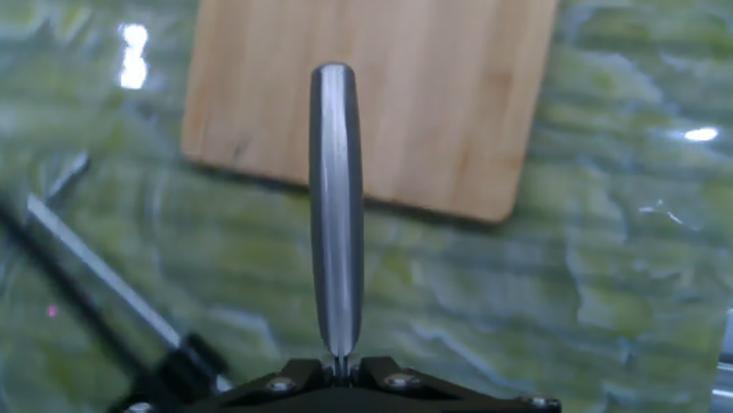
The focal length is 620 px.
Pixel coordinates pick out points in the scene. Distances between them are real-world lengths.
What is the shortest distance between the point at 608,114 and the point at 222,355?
32.5 cm

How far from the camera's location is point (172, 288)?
471 millimetres

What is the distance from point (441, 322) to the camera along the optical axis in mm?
447

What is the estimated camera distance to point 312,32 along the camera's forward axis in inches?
16.55

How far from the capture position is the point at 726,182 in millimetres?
412

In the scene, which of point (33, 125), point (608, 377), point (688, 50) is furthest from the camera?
point (33, 125)

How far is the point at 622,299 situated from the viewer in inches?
16.88

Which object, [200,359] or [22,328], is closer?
[200,359]

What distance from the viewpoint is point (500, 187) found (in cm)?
41.5

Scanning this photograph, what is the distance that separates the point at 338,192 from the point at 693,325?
0.358 m

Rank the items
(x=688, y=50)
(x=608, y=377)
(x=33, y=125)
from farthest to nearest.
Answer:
1. (x=33, y=125)
2. (x=608, y=377)
3. (x=688, y=50)

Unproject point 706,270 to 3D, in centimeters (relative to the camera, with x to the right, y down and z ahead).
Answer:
(22.4, 4.2, 42.0)

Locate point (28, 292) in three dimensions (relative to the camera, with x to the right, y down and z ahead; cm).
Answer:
(-26.6, 6.8, 48.6)

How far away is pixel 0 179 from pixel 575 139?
429mm

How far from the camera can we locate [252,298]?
1.521 feet

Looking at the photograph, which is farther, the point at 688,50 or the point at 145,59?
the point at 145,59

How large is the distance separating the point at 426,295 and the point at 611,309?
124mm

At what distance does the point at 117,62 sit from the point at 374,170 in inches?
8.21

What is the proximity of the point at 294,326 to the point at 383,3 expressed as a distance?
239 millimetres

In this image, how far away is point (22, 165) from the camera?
0.476 m

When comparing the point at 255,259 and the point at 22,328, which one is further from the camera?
the point at 22,328

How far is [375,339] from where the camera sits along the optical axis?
45.4 cm

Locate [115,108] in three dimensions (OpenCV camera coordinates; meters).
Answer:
(-0.188, -0.074, 0.461)
